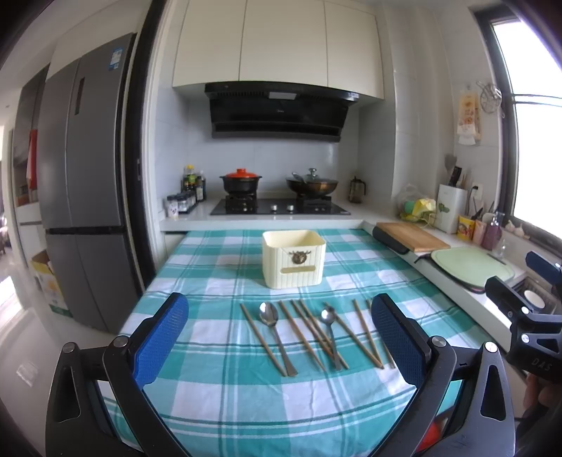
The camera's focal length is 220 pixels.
Taking depth into account, what's the distance between pixel (x=147, y=303) and pixel (x=279, y=54) in m? Tell me briefly. Answer: Straight-line distance, pixel (x=147, y=303) to pixel (x=279, y=54): 1.311 m.
closer one? pixel (x=228, y=175) / pixel (x=147, y=303)
Answer in a sentence. Answer: Of pixel (x=228, y=175) and pixel (x=147, y=303), the lower depth value goes to pixel (x=147, y=303).
What's the camera depth reading for pixel (x=279, y=54) in m? Answer in a sentence. Answer: The z-distance from the camera to pixel (x=279, y=54) is 0.913 m.
Is pixel (x=321, y=108) less than 2.7 m out from the lens? (yes/no) Answer: Yes.
